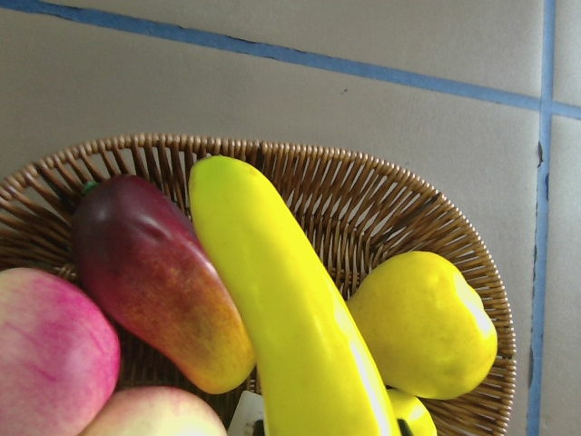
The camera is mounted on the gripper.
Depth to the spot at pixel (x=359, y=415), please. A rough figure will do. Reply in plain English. Looks like 0.11 meters.
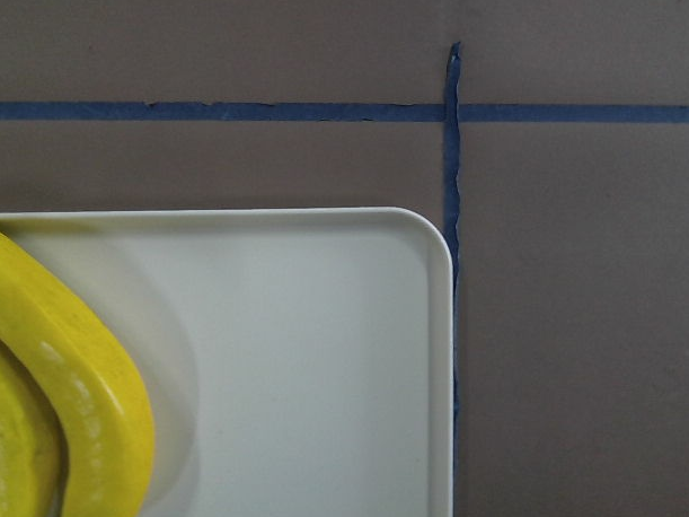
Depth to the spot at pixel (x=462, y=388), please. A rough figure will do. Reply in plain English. Looks like 0.30 meters.
